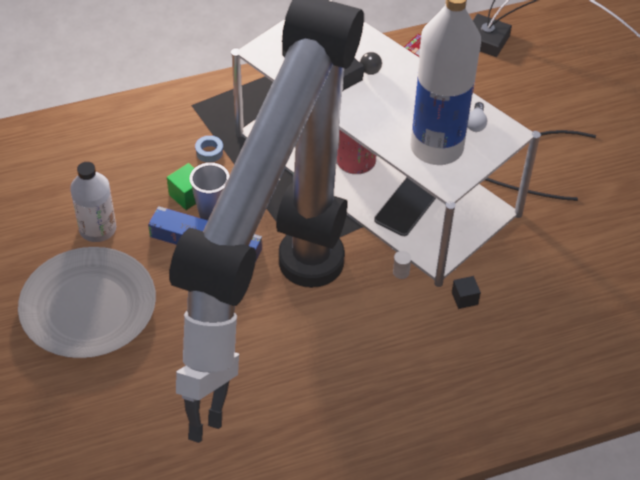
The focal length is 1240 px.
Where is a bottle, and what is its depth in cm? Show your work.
Pixel: (445, 85)
Opposite edges: (417, 79), (473, 85)
Apparent size = √((473 − 417)² + (85 − 79)²) = 56 px
Physical size ≈ 8.6 cm
Depth = focal length × physical size / apparent size = 1240 × 8.6 / 56 = 190.4 cm
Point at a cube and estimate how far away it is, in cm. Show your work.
Pixel: (466, 292)
Opposite edges: (463, 278), (469, 306)
Apparent size = √((469 − 463)² + (306 − 278)²) = 29 px
Physical size ≈ 4.6 cm
Depth = focal length × physical size / apparent size = 1240 × 4.6 / 29 = 196.7 cm
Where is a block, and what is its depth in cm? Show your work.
Pixel: (181, 187)
Opposite edges: (180, 168), (181, 206)
Apparent size = √((181 − 180)² + (206 − 168)²) = 38 px
Physical size ≈ 6.7 cm
Depth = focal length × physical size / apparent size = 1240 × 6.7 / 38 = 218.6 cm
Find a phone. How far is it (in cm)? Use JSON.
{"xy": [404, 208], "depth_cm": 217.9}
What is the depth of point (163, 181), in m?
2.232
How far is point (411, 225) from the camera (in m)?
2.155
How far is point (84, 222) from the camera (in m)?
2.105
